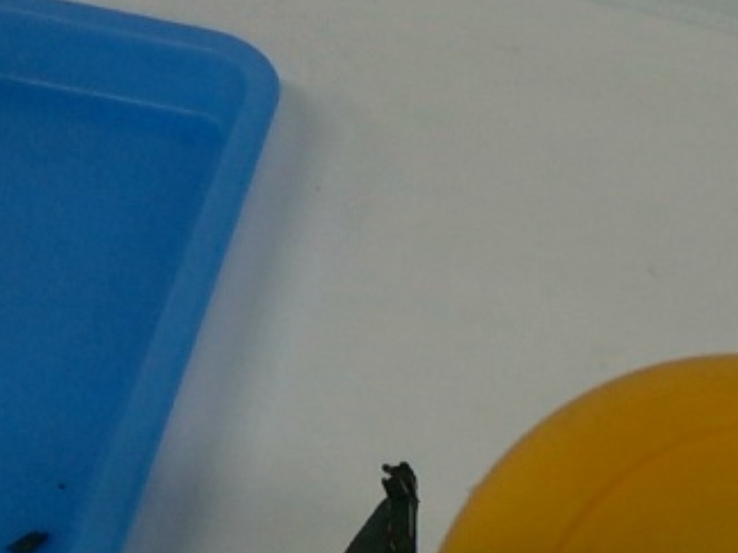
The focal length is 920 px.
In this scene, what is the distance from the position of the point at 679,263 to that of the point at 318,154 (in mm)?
162

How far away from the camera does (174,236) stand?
1.209 feet

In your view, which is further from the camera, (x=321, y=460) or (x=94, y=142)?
(x=94, y=142)

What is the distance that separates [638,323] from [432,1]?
21.5cm

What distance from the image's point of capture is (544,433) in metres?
0.07

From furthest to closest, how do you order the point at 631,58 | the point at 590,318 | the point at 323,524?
the point at 631,58
the point at 590,318
the point at 323,524

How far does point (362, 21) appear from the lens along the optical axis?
464mm

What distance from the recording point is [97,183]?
382 millimetres

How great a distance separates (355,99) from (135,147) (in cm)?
9.8

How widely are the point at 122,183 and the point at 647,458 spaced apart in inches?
13.45

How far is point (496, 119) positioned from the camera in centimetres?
42.7

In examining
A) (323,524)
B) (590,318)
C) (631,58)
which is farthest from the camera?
(631,58)

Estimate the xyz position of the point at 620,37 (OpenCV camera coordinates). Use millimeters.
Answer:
(132, -126, 477)

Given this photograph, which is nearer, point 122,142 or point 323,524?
point 323,524

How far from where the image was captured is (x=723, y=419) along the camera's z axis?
64 mm

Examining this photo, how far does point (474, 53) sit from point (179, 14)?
14.0 cm

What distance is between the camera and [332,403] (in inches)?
12.88

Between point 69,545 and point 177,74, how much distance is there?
0.692ft

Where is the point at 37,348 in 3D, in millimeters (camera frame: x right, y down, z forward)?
(-113, 25, 333)

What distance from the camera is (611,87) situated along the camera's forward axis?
45.0cm

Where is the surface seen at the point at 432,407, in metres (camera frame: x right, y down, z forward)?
(0.023, 0.048, 0.329)

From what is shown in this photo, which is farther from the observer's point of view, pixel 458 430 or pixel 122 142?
pixel 122 142

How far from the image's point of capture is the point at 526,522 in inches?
2.65
